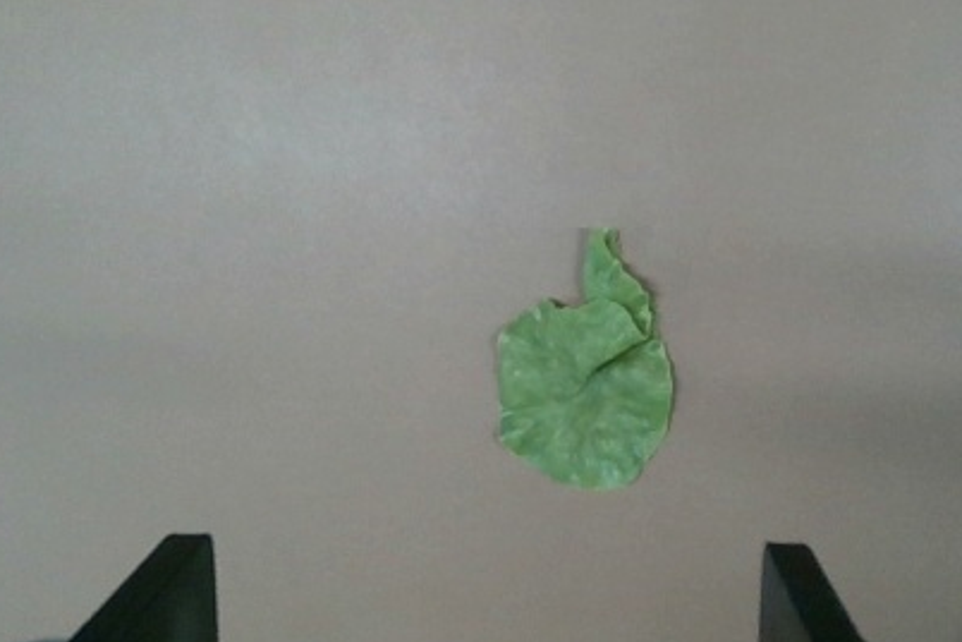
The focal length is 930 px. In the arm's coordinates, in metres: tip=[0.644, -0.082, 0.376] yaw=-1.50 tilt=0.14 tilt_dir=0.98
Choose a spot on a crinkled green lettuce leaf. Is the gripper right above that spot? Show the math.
Crinkled green lettuce leaf: pixel (585, 377)
Where the gripper would land: (602, 343)
Gap right in the image ~ -0.010 m
Gap up in the image ~ -0.020 m
Image right, in the arm's axes = (cos(yaw), sin(yaw)) = (cos(-1.50), sin(-1.50)) = (0.071, -0.997)
Image up, in the arm's axes = (-sin(yaw), cos(yaw)) = (0.997, 0.071)
Move = gap right * image right + gap up * image up = -0.010 * (0.071, -0.997) + (-0.020) * (0.997, 0.071) = (-0.021, 0.009) m
New position = tip + move = (0.644, -0.082) + (-0.021, 0.009) = (0.623, -0.073) m
Distance to move = sqrt((-0.021)**2 + 0.009**2) = 0.023 m
Lined up (within 0.02 m)? 0.023 >= 0.02, so no
